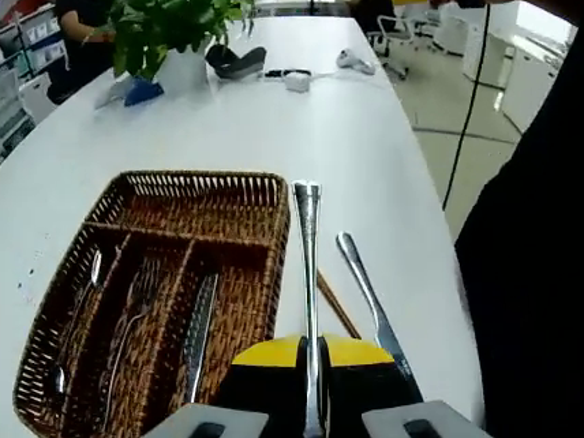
Measured from the camera, is pixel (216, 300) farther than the potted plant seen at (171, 23)? True or false? -> False.
Please tell me the depth of the thin brown stick seen at (336, 303) as seen from the camera. (in inches) Just the number. -> 11
Depth estimate for the brown wicker tray seen at (232, 213), please. (in inches) Just the number. -> 14
Checking: how far is pixel (355, 171) from the brown wicker tray seen at (232, 213), in inches? Just the number. -> 7
Determine the distance from the potted plant seen at (171, 23) to the loose steel utensil seen at (377, 315). (in inches) Just the number. -> 25
What distance is pixel (329, 261) from the camera at, in inches? Just the number. -> 12
